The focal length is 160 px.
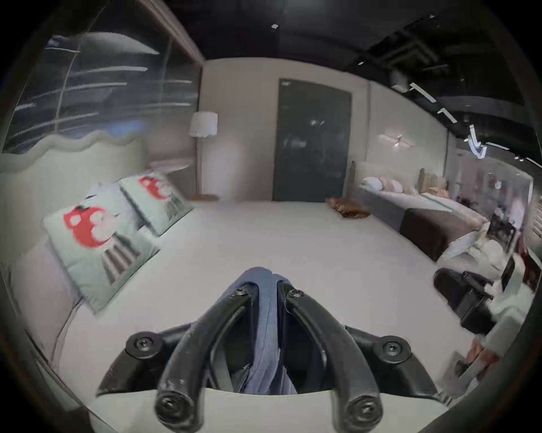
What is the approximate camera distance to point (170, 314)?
1.125 feet

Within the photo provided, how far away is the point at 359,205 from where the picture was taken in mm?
1216

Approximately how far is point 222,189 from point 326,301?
2.70m

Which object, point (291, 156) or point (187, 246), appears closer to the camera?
point (187, 246)

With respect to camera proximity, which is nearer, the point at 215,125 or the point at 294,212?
the point at 294,212

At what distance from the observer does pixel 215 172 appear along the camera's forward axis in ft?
8.79

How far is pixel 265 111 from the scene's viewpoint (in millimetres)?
2381

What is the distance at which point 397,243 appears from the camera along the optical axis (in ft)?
2.50

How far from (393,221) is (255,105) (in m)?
2.83

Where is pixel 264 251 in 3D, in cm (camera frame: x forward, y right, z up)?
(68.2, -2.9, -15.2)

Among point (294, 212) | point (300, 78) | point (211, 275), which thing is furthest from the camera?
point (300, 78)

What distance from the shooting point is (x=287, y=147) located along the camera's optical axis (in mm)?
2671

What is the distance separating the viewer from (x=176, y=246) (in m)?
0.66

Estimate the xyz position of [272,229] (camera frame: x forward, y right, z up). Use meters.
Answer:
(0.880, 0.007, -0.071)

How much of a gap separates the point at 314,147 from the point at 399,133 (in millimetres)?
2254

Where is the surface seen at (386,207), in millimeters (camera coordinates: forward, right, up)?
(1977, 1682, 125)

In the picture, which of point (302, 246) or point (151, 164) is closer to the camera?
point (302, 246)

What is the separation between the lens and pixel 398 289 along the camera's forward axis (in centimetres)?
44.5

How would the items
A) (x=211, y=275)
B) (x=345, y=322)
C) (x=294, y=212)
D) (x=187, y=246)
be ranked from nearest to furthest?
1. (x=345, y=322)
2. (x=211, y=275)
3. (x=187, y=246)
4. (x=294, y=212)

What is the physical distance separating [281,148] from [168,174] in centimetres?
188.2

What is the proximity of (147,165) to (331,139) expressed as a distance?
289.0 cm

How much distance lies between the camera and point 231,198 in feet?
9.49

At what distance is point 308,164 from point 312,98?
1.26m
